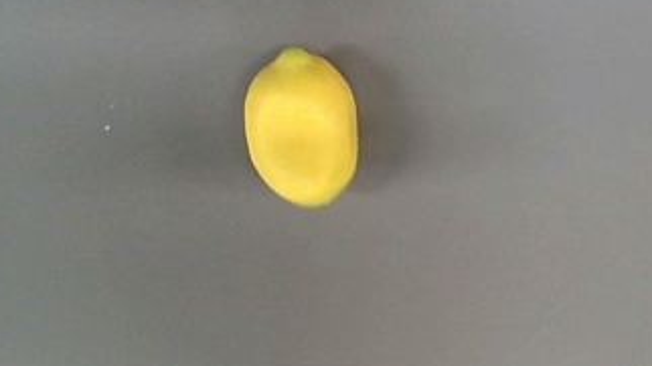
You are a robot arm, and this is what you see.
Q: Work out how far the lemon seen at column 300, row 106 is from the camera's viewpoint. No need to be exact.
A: approximately 41 cm
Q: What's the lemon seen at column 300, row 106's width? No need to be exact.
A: approximately 6 cm
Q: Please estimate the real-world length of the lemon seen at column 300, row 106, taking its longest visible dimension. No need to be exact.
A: approximately 9 cm
